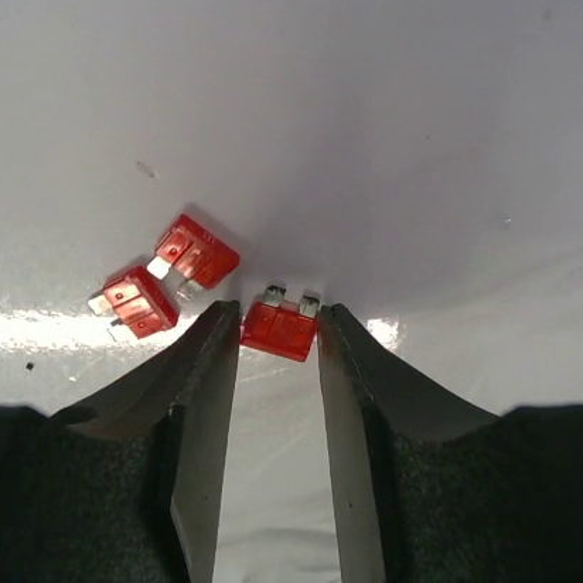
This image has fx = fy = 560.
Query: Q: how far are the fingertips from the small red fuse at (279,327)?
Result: 0.005 metres in a straight line.
